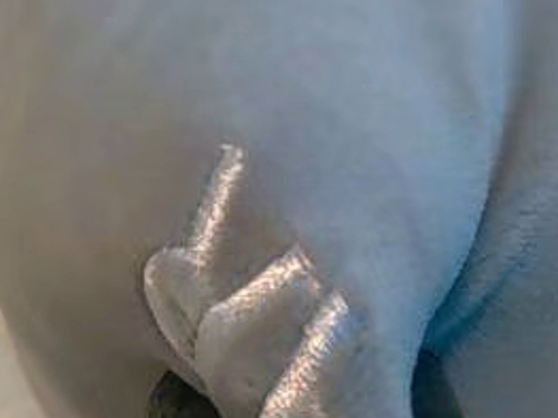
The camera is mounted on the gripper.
How far is the spot at pixel [281, 98] from me, looking through this camera? Use inches. No need to be exact. Number only.
Answer: 3
How far is the spot at pixel [238, 5] from me, looking through this camera? Use inches. No need to be exact. Number only.
Answer: 4
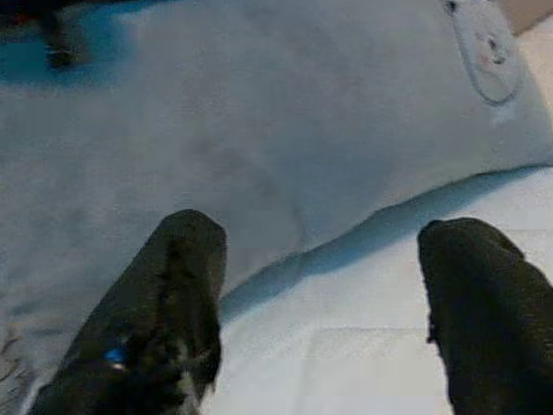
How far is the spot at pixel [47, 230] from me, looking through this camera? Use inches. No need to be exact. Number only.
Answer: 10
How far is the spot at pixel [332, 155] from me, looking through this camera? Use inches. No need to be exact. Number only.
Answer: 12
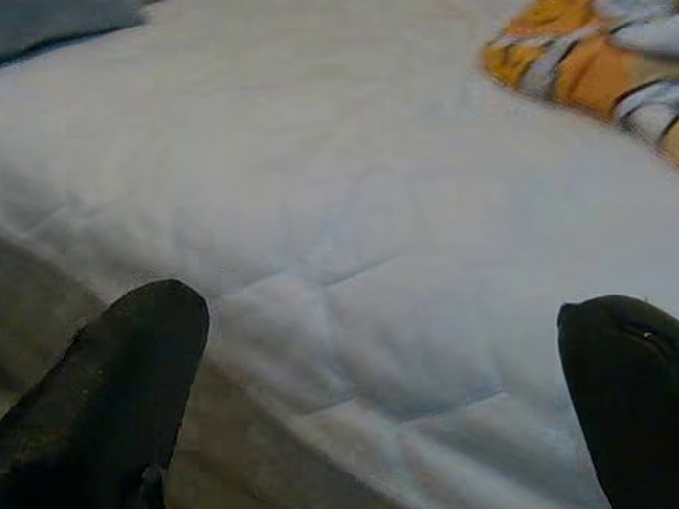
How far is the spot at pixel [479, 220] from me, looking through this camera? Use inches. No need to be exact. Number only.
Answer: 17
How far is the spot at pixel [59, 13] from me, looking through this camera? Use inches. No need to be exact. Number only.
Answer: 35
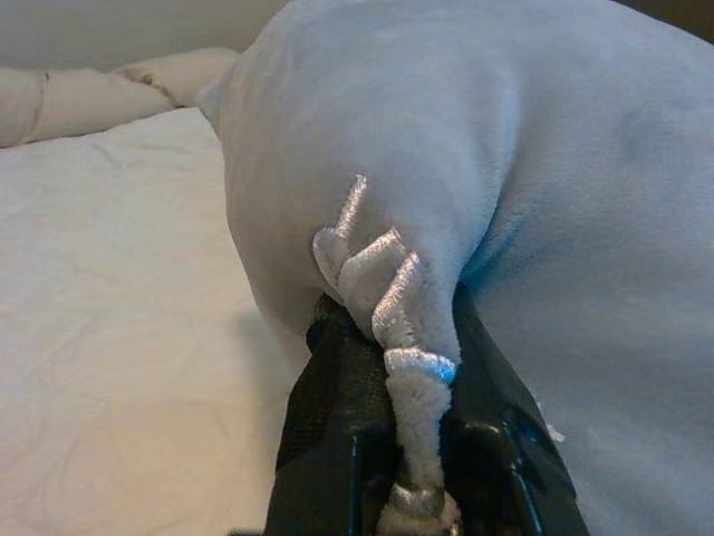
How far is the spot at pixel [472, 149] from me, looking through this camera? Use inches. No need to be exact. Number only.
Answer: 3
How far is the spot at pixel [544, 106] from me, looking through this camera? Use inches. No need to be exact. Number only.
Answer: 4
